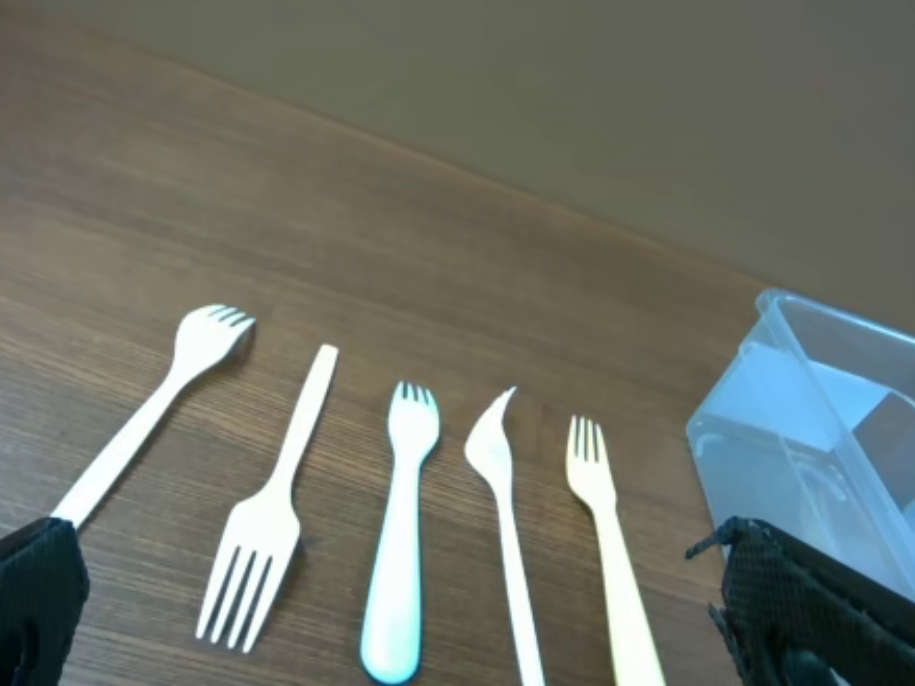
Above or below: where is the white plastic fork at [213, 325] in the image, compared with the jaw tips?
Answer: above
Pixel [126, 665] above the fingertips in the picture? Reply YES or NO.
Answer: NO
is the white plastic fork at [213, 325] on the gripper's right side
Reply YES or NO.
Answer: NO
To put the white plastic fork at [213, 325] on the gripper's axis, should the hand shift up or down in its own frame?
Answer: down
